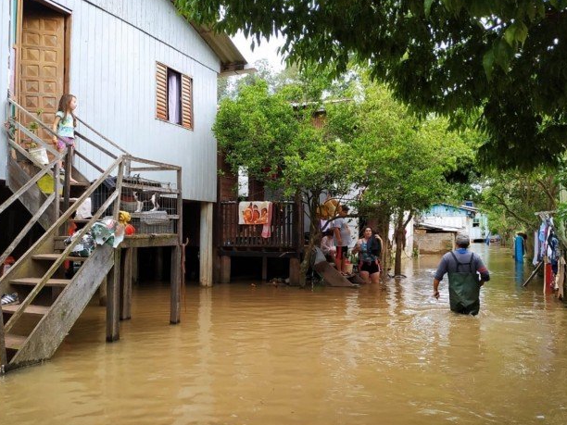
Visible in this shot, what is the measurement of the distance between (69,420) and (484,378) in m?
4.53

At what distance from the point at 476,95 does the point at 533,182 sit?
616 inches

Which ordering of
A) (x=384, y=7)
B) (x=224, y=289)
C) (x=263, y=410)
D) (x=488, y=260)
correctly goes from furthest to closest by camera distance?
(x=488, y=260), (x=224, y=289), (x=263, y=410), (x=384, y=7)

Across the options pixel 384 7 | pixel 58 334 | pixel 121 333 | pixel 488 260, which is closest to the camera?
pixel 384 7

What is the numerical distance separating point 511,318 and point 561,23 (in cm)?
874

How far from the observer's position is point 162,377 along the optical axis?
21.9ft

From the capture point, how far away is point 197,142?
50.3 ft

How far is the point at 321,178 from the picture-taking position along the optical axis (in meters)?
14.6

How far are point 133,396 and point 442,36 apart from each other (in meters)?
4.47

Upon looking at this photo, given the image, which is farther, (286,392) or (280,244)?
(280,244)

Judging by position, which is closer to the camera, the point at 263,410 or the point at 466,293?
the point at 263,410

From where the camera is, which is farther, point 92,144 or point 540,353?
point 92,144

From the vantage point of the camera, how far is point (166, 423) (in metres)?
5.14

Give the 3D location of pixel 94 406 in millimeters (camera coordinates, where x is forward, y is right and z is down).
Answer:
(5537, -1805, 1854)

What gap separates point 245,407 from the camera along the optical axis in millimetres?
5609

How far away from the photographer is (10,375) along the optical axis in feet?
21.0

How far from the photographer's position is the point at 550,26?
3.88 metres

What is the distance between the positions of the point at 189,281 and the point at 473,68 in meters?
14.4

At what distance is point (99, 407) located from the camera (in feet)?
18.1

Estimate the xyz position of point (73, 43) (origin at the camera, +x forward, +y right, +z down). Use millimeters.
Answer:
(11247, -4034, -3258)

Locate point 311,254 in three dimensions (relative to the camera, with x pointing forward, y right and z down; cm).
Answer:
(1693, 82, 121)

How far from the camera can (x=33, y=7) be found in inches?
434

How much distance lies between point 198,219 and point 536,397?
43.9 feet
